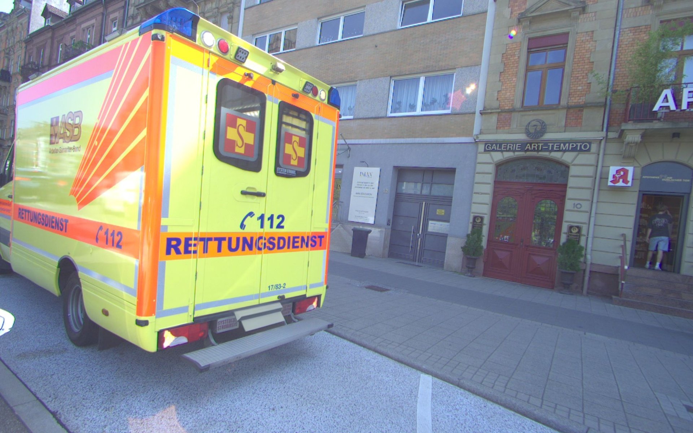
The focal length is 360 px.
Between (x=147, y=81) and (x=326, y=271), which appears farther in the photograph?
(x=326, y=271)

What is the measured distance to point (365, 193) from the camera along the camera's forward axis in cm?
1469

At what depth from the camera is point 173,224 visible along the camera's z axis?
102 inches

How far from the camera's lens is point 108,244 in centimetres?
293

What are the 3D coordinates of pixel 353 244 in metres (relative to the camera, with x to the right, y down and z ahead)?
(0.22, 0.66, 13.27)

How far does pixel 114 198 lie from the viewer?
276 centimetres

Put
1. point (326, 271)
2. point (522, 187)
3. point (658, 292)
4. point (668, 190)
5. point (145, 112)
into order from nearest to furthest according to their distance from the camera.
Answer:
point (145, 112) < point (326, 271) < point (658, 292) < point (668, 190) < point (522, 187)

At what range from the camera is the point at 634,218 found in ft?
32.6

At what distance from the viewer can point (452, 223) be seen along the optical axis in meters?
12.7

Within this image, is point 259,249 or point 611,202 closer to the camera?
point 259,249

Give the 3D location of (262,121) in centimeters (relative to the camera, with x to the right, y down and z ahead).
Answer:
(-104, -122, 429)

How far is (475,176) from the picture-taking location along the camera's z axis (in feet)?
40.5

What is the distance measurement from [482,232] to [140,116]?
11.2 metres

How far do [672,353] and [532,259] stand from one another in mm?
6166

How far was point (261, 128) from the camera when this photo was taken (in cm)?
480

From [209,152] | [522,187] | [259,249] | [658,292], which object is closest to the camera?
[209,152]

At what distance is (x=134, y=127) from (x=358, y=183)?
1251cm

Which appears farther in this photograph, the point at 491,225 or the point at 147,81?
the point at 491,225

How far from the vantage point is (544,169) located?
1138 centimetres

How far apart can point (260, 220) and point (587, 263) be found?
10.6 meters

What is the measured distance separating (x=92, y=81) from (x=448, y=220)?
39.3ft

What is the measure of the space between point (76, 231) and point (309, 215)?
2.12 meters

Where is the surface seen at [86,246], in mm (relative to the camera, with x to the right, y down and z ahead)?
(-2262, 169, 3074)
